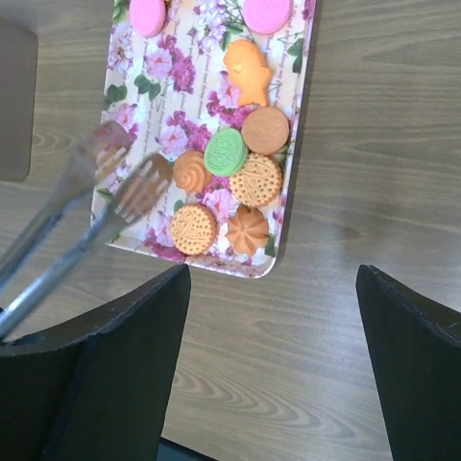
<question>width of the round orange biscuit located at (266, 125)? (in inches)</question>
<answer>Approximately 1.6 in</answer>
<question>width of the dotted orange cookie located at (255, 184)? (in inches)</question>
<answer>Approximately 1.5 in</answer>
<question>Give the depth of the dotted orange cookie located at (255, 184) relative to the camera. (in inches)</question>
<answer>Approximately 12.9 in</answer>
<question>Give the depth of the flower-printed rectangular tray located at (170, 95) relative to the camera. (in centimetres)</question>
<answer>Approximately 36.9 cm</answer>
